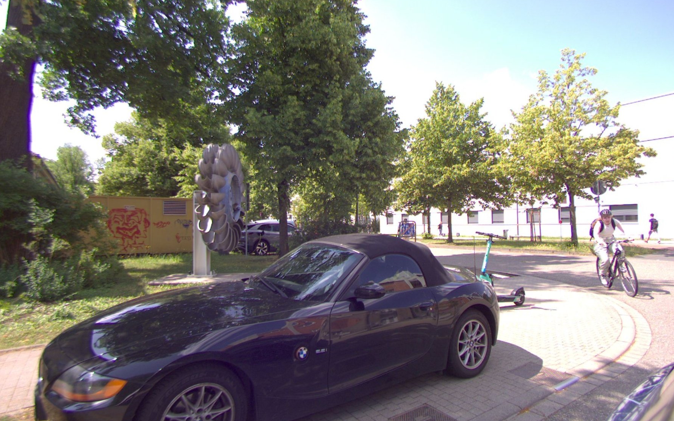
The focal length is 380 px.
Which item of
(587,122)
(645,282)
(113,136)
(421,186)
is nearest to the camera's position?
(645,282)

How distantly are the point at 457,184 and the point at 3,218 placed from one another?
1990cm

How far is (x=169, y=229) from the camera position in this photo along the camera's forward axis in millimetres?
17357

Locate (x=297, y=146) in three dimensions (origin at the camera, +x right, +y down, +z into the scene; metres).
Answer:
(-1.19, -1.85, 11.24)

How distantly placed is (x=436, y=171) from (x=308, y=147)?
1258cm

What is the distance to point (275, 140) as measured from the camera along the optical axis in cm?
1077

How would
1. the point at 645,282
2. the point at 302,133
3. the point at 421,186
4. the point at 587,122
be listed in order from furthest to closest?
the point at 421,186 > the point at 587,122 > the point at 302,133 > the point at 645,282

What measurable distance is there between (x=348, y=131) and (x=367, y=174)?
149 centimetres

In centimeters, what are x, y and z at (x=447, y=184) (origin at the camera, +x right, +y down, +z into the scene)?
(679, -154, 2327)

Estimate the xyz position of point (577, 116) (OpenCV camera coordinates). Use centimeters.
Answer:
(1005, -377, 1580)

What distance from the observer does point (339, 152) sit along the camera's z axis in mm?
9973

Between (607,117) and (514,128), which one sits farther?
(514,128)

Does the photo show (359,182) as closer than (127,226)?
Yes

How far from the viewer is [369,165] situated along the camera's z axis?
10.6 meters

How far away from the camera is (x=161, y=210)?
17.2 meters

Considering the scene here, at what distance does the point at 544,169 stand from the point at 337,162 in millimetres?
12611

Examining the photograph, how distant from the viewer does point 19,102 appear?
1114 cm

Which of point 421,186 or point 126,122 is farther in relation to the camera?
point 126,122

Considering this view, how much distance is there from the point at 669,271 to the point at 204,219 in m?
12.4

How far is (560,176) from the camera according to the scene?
17.2m

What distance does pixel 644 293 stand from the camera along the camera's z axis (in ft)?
24.2

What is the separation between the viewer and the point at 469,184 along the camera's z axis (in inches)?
880

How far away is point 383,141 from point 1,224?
359 inches
